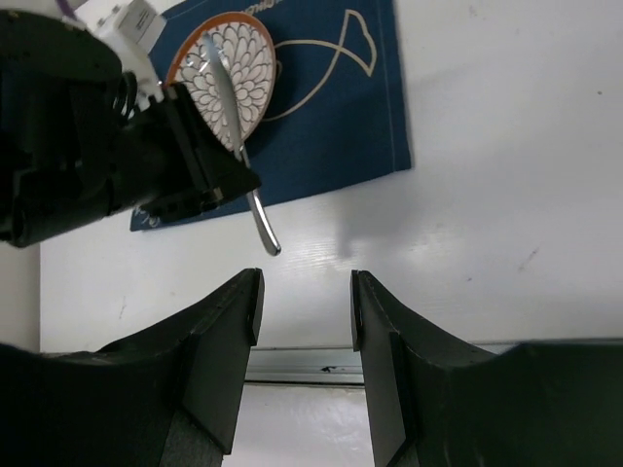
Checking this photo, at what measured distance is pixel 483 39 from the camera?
386mm

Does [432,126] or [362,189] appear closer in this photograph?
[432,126]

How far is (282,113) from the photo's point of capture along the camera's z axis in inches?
19.69

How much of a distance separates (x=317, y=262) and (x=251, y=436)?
239 millimetres

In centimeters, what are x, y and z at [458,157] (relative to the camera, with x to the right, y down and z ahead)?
(14.2, -7.5, 39.1)

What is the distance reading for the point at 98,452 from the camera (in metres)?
0.053

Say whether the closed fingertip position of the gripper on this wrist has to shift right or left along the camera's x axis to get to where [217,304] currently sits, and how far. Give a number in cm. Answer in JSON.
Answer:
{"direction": "left", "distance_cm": 2.3}

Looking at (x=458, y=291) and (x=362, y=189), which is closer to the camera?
(x=458, y=291)

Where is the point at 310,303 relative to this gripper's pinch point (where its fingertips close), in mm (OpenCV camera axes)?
(-6, 69, 314)

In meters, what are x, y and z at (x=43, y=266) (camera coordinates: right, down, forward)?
(-0.561, 0.072, 0.766)

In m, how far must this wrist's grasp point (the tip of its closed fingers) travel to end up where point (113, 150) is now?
0.172

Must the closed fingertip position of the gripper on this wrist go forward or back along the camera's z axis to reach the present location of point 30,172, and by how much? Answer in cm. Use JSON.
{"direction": "forward", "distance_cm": 3.8}

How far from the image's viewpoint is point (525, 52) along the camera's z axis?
1.200ft

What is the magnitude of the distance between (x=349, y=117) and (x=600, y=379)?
0.446 metres

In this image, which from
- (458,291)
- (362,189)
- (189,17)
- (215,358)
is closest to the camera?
(215,358)

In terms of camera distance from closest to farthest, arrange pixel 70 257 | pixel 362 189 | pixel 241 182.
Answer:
pixel 241 182 < pixel 362 189 < pixel 70 257

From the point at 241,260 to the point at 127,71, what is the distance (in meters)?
0.299

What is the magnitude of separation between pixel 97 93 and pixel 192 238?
40.1 cm

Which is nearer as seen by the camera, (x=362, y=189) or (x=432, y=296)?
(x=432, y=296)

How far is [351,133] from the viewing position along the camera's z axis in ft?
1.472

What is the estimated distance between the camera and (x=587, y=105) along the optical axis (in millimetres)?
340

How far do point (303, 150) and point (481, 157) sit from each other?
210 millimetres

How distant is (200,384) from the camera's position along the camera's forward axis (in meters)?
0.084

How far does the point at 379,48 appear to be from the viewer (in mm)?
441

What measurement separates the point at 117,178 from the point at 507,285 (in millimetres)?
341

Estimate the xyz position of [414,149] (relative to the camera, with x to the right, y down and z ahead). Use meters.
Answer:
(0.102, -0.088, 0.414)

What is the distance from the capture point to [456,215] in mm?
389
